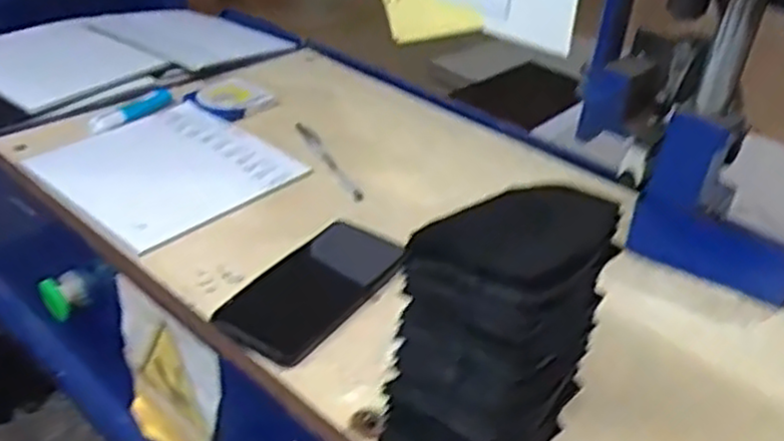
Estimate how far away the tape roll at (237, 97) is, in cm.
81.0
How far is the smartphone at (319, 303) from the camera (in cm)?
57.4
